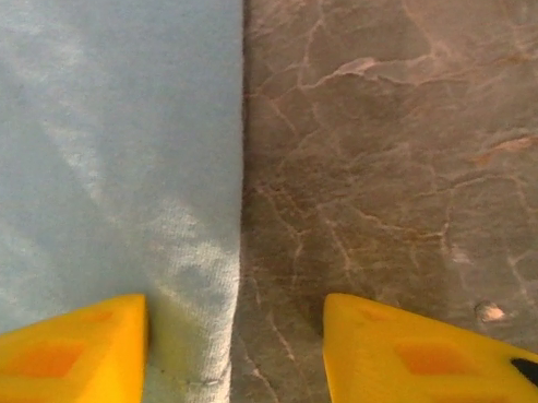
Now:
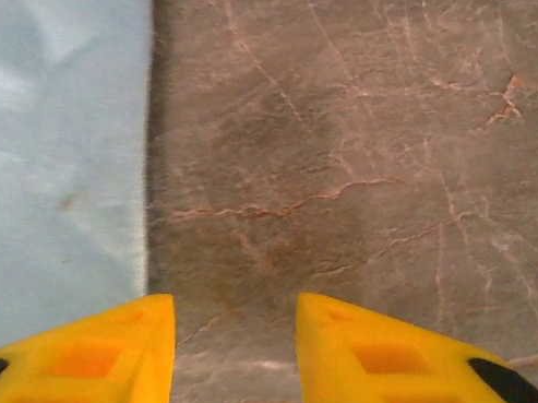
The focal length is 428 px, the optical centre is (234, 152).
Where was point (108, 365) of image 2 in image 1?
on the gripper
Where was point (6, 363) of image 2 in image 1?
on the gripper
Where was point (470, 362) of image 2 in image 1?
on the gripper
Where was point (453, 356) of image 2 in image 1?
on the gripper
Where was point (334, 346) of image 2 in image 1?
on the gripper
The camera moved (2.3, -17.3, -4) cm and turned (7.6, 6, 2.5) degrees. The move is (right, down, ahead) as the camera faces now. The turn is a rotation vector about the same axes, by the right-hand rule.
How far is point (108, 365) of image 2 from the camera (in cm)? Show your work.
In image 1: it moves with the camera, so can't triangulate
Depth by eye ~ 7.1 cm
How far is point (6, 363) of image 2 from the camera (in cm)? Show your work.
In image 1: it moves with the camera, so can't triangulate
Depth by eye ~ 6.3 cm
